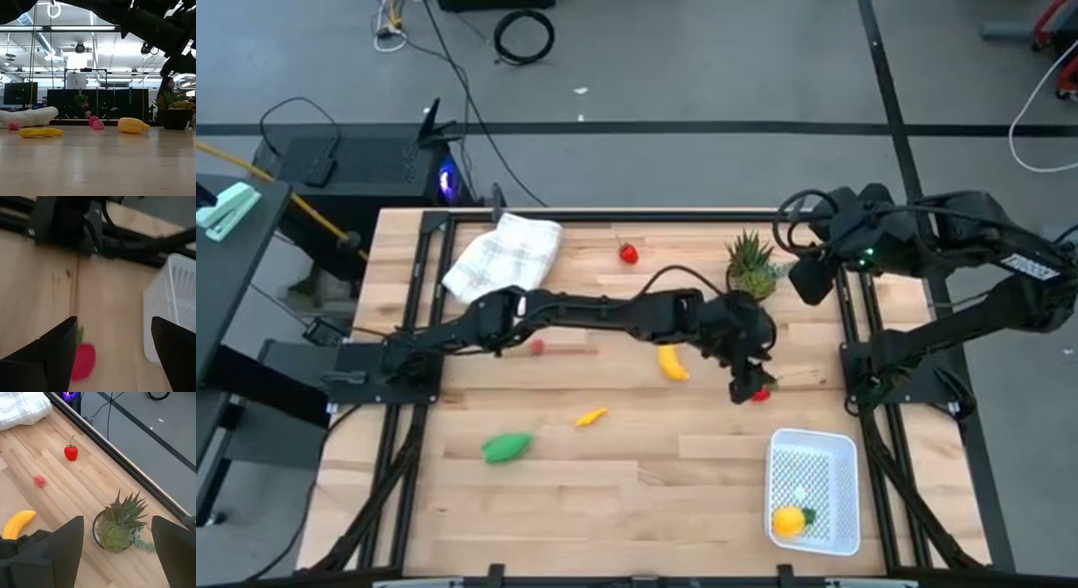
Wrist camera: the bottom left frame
With respect to the fingers, the banana seen at (18, 524) is located on the left.
The vertical component of the potted plant seen at (119, 528)'s offset from the gripper axis, in the wrist image, is 16 centimetres down.
Pointing the TCP at the banana seen at (18, 524) means moving it in the image down.
Along where the gripper points, the separation between its tips and the banana seen at (18, 524) is 27 centimetres.
The approach-axis offset between the TCP and the potted plant seen at (119, 528) is 24 centimetres.
